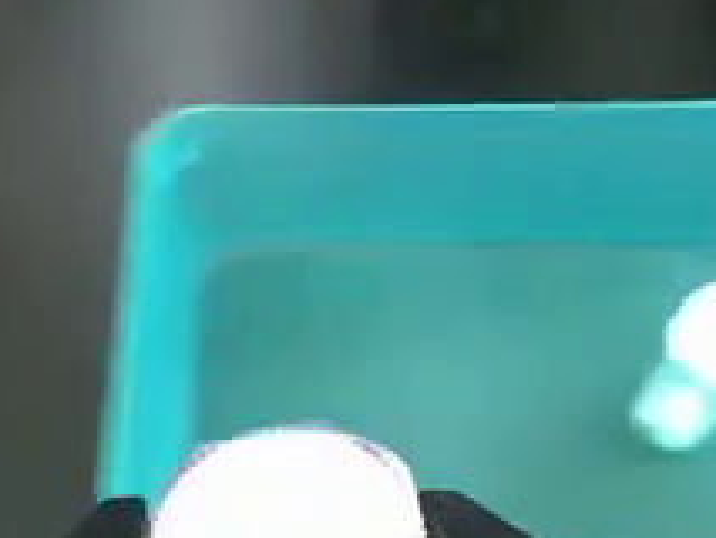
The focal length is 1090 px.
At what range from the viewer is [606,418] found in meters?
0.326

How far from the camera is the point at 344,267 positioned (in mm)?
347

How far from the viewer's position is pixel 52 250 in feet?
1.150

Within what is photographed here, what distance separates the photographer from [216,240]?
0.340 m

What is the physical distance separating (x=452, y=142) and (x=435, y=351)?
0.064 meters

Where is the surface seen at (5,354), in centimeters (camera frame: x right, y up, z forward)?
(-11.2, -2.7, 33.3)

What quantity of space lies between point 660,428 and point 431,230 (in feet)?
0.293

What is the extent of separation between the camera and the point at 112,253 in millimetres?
350

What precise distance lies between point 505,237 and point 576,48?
0.081 meters

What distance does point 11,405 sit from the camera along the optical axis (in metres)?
0.325

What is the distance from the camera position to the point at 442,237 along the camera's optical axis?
351mm

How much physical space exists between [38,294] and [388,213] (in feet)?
0.373

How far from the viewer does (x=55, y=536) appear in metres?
0.306

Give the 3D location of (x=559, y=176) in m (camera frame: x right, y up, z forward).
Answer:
(0.055, 0.025, 0.324)

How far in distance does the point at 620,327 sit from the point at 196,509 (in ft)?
0.880

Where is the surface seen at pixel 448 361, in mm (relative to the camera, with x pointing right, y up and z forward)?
(26, -28, 333)

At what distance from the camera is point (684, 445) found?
1.043 ft
